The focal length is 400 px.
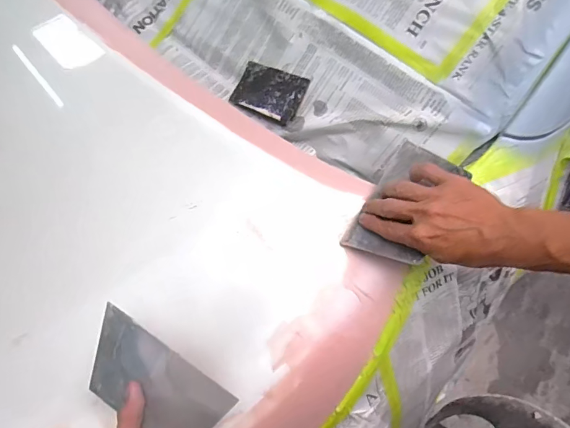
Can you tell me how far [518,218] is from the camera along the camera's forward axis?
1.173 feet

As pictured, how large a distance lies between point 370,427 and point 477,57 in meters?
0.479

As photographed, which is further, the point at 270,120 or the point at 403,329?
the point at 270,120

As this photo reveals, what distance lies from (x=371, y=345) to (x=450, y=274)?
130 millimetres

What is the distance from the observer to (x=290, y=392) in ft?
1.429

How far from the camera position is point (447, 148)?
1.696 ft

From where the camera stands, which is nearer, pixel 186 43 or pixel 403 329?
pixel 403 329

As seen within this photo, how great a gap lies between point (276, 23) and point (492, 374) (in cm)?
160.1

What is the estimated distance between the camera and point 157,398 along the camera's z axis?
37.5 centimetres

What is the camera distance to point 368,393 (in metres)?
0.488

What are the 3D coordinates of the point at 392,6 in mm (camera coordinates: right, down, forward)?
(141, -272, 533)

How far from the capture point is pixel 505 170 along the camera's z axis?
47.9 cm

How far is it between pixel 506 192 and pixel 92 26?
64.8 cm

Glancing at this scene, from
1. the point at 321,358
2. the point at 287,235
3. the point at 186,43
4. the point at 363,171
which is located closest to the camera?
the point at 321,358

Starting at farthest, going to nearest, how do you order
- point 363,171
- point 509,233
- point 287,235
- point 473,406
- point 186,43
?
1. point 473,406
2. point 186,43
3. point 363,171
4. point 287,235
5. point 509,233

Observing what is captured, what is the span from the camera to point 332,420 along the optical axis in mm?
469

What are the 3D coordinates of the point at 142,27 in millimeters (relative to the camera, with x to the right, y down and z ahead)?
(-248, -326, 714)

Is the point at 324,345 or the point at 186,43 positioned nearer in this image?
the point at 324,345

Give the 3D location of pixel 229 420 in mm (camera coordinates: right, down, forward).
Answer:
(-59, 219, 424)

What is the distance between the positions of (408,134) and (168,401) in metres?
0.419

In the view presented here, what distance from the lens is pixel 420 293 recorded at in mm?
481

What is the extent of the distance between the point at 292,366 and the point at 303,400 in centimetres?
4.1

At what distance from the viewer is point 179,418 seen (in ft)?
1.217
